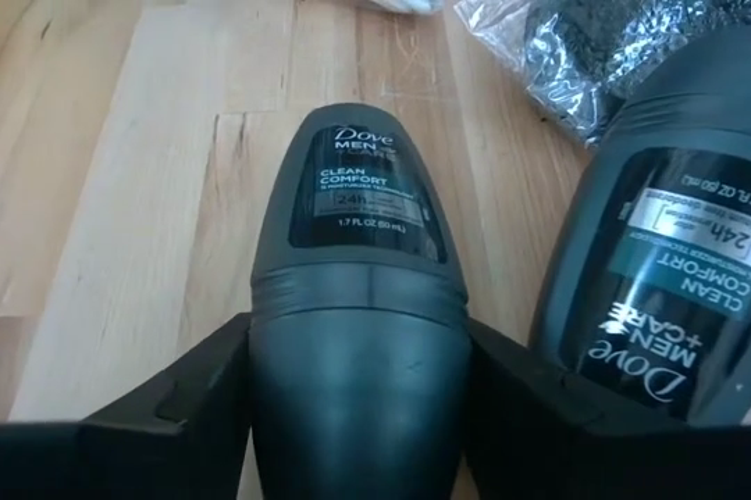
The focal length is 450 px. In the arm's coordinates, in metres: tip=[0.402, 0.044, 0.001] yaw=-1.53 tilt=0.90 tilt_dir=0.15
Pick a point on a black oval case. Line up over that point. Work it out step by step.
Black oval case: at (362, 250)
Going straight down, the gripper lands at: (356, 332)
Error right in the image ≈ 0.003 m
Error up in the image ≈ 0.004 m
Image right, in the arm's axes = (cos(yaw), sin(yaw)) = (cos(-1.53), sin(-1.53)) = (0.041, -0.999)
Image up, in the arm's axes = (-sin(yaw), cos(yaw)) = (0.999, 0.041)
Move = error right · image right + error up · image up = 0.003 · (0.041, -0.999) + 0.004 · (0.999, 0.041) = (0.004, -0.003) m
Target = tip + move = (0.402, 0.044) + (0.004, -0.003) = (0.406, 0.041) m
Distance to move = √(0.004² + (-0.003)²) = 0.005 m
Lined up before moving (within 0.02 m)? 0.005 < 0.02, so yes
